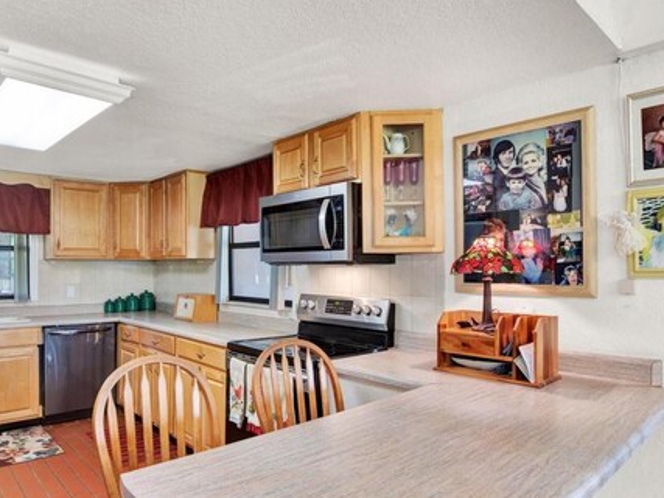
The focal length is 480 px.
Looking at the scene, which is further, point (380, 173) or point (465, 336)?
point (380, 173)

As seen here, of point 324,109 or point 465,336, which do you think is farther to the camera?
point 324,109

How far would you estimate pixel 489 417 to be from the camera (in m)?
1.43

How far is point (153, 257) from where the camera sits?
13.9 ft

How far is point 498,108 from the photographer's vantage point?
7.56 feet

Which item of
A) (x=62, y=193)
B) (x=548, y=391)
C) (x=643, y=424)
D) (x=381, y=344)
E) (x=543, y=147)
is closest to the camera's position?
(x=643, y=424)

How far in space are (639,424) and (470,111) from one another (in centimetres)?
153

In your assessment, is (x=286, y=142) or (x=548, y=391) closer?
(x=548, y=391)

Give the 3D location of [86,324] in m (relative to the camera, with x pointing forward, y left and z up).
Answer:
(3.77, 2.05, -0.63)

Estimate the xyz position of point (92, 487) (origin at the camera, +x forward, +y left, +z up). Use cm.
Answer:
(261, 141, -140)

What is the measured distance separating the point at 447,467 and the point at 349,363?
3.76 ft

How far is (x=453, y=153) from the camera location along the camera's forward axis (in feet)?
8.03

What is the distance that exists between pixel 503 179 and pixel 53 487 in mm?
2959

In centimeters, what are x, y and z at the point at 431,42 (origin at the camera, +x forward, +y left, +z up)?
(177, -34, 72)

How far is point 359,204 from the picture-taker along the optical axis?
246cm

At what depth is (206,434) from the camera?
148 cm

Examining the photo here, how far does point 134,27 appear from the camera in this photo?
155 centimetres

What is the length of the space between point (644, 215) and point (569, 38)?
0.70m

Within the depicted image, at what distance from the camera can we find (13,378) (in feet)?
11.2

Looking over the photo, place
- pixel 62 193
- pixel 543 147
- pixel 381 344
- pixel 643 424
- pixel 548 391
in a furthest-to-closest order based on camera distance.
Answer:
1. pixel 62 193
2. pixel 381 344
3. pixel 543 147
4. pixel 548 391
5. pixel 643 424

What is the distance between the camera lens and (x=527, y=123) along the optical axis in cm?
221

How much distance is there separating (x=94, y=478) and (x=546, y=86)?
320cm

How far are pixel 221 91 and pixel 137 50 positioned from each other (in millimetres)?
463
